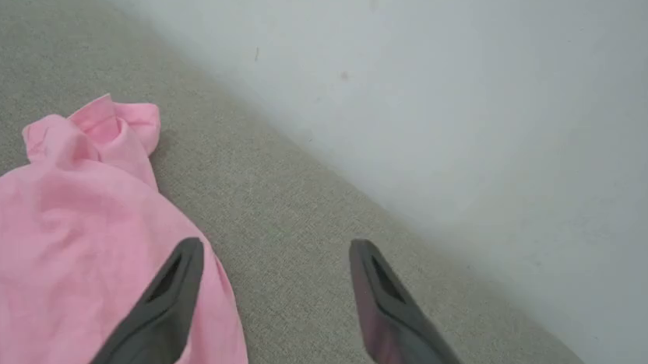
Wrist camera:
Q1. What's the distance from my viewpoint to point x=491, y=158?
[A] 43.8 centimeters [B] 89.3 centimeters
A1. A

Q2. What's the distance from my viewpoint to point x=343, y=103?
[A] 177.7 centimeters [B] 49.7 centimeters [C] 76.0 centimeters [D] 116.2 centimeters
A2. B

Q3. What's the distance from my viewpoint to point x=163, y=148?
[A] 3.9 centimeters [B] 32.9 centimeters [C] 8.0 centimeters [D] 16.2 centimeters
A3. B

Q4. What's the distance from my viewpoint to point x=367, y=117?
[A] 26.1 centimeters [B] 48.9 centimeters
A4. B

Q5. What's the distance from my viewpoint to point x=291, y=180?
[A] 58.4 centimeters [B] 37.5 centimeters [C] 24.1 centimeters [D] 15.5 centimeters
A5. B

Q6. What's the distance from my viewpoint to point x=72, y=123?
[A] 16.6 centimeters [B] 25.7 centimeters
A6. B

